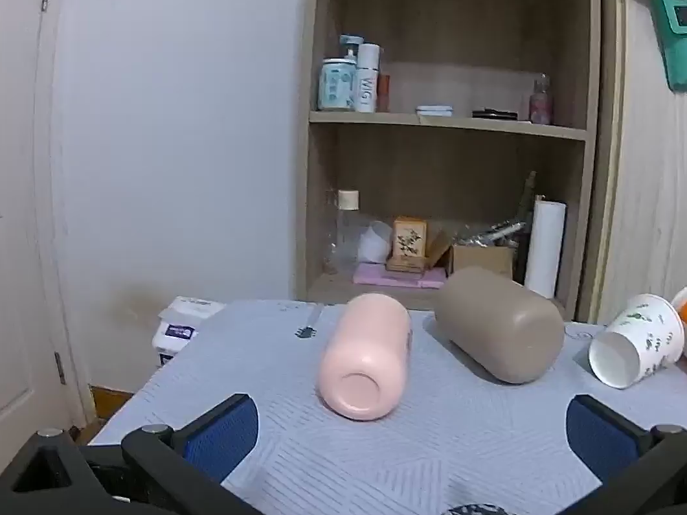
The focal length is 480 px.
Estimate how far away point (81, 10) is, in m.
0.99
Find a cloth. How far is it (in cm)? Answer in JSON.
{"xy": [471, 448], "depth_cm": 30.5}
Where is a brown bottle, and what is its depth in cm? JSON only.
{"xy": [510, 328], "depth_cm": 36.6}
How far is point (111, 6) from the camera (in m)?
1.00
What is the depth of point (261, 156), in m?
1.13
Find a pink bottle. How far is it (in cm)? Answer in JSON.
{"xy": [362, 372], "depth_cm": 31.0}
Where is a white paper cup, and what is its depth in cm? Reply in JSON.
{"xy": [643, 340], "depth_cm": 37.5}
